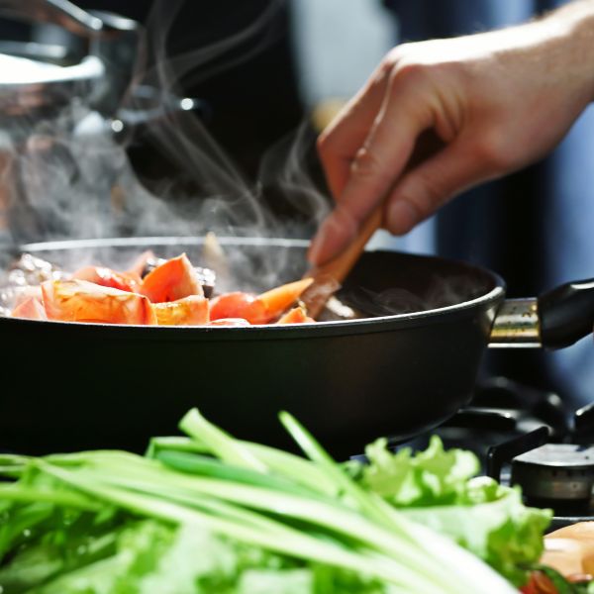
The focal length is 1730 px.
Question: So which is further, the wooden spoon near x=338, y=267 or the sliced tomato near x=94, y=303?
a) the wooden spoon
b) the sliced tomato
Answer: a

